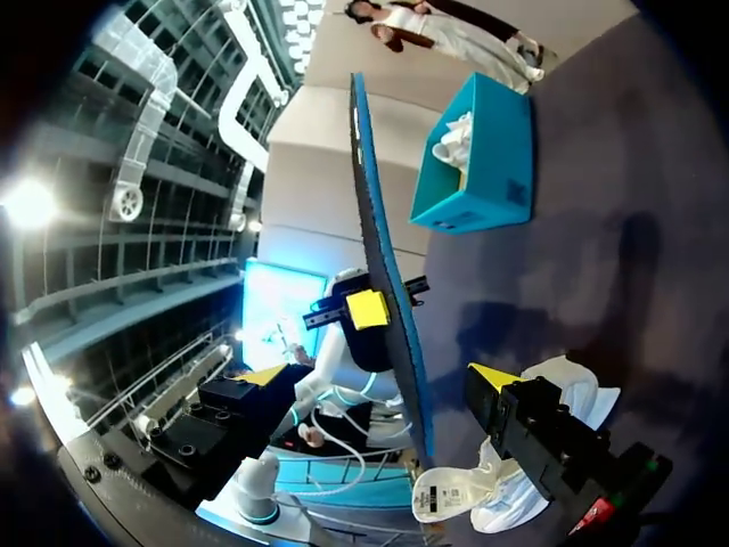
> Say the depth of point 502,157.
The camera is 13.2 in from point 502,157.
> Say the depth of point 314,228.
The camera is 73.9 in from point 314,228.
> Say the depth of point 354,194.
The camera is 67.5 in from point 354,194.
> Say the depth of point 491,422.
The camera is 3.3 in from point 491,422.
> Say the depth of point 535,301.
The camera is 12.5 in from point 535,301.
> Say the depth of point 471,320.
The camera is 20.1 in from point 471,320.
